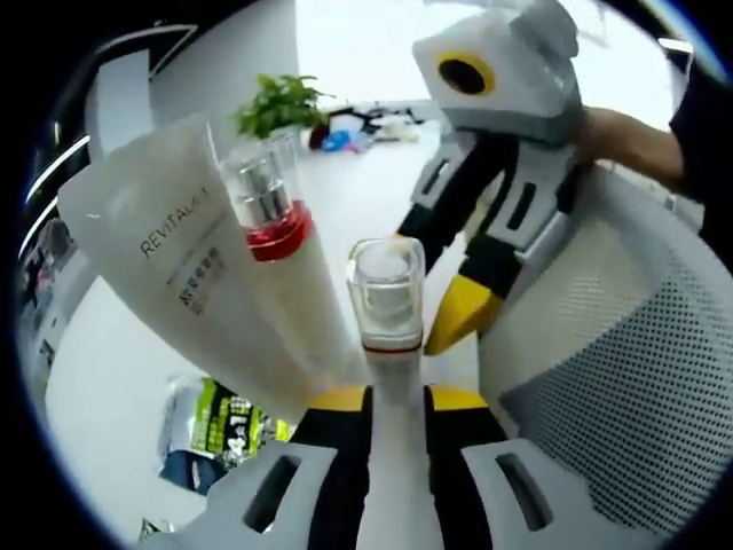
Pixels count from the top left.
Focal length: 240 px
Prompt: camera to point (233, 316) distance pls
Use cm. No need to be exact. Digits only.
Response: 7

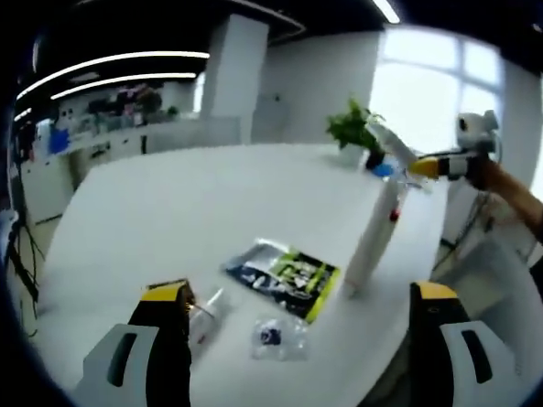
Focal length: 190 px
Prompt: camera to point (198, 311) distance pls
Use cm. No need to be exact. Digits only.
Response: 18

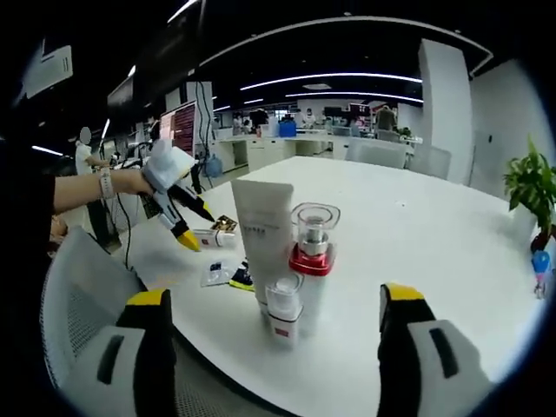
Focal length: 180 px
Prompt: camera to point (265, 355) distance pls
Use cm. No need to be exact. Digits only.
Response: 17

